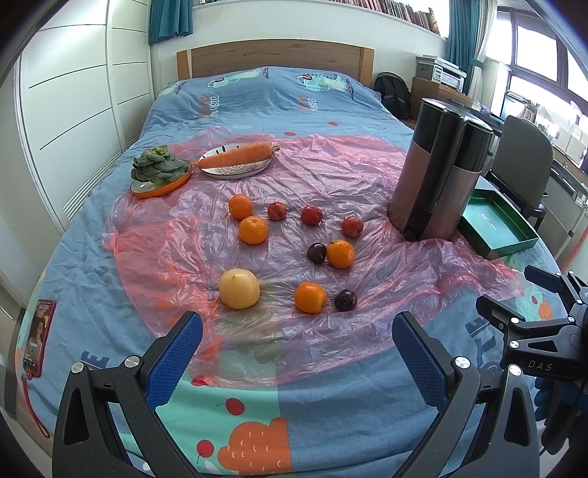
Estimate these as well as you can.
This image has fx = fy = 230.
(1) The pink plastic sheet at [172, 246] or the carrot: which one is nearer the camera?
Solution: pink plastic sheet
(2) Does the pale yellow fruit measure wider than 0.021 meters across? (yes/no)
Solution: Yes.
(3) What's the range from the camera to the white plate at [239, 171], in metres? Round it.
Solution: 0.50
